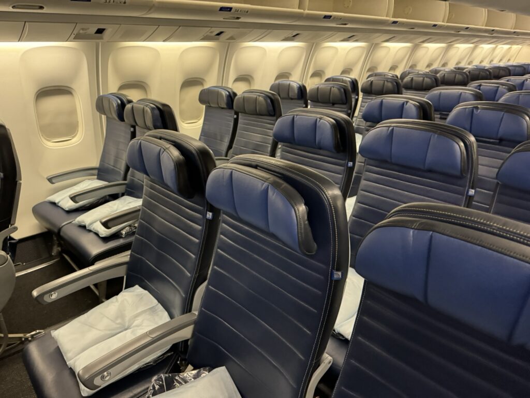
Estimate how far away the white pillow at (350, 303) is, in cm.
174.3
